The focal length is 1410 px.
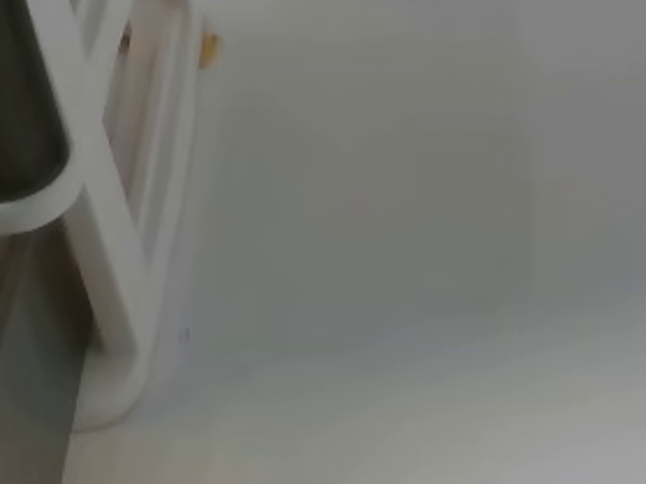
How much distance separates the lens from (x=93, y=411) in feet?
1.51

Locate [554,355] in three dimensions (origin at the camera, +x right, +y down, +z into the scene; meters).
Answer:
(0.078, 0.038, 0.470)

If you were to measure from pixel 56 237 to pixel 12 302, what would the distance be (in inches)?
1.68

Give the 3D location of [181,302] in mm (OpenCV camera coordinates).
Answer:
(-49, 21, 497)

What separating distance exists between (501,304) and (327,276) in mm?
62

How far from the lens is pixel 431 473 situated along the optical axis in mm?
442

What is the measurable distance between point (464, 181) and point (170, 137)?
110mm

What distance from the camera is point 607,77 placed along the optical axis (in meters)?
0.56

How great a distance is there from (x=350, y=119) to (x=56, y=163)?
174 millimetres

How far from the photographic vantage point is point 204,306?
19.48 inches

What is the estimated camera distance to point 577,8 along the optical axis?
590 mm

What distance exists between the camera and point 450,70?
1.868 ft

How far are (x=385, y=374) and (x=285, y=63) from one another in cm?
16.3

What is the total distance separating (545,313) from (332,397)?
0.263ft

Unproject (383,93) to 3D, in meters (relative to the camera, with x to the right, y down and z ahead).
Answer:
(0.024, -0.059, 0.562)

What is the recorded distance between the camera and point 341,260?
0.51 m

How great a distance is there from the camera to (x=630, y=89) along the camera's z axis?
1.823 feet

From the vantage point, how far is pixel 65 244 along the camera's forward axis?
1.425 feet
